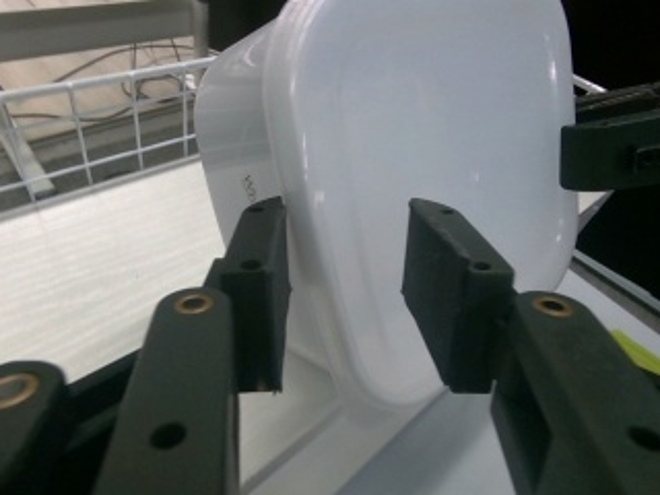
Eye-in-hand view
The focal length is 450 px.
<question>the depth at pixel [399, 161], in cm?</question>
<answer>13.5</answer>
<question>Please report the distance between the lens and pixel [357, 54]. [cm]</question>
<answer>11.4</answer>
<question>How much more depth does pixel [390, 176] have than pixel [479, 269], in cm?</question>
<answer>5.2</answer>
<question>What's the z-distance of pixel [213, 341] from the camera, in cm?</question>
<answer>6.3</answer>
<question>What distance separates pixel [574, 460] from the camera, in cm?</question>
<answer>5.2</answer>
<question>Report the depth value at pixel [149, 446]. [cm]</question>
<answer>4.7</answer>
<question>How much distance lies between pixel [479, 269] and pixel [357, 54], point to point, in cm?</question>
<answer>6.6</answer>
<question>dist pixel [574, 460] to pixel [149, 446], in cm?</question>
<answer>4.8</answer>
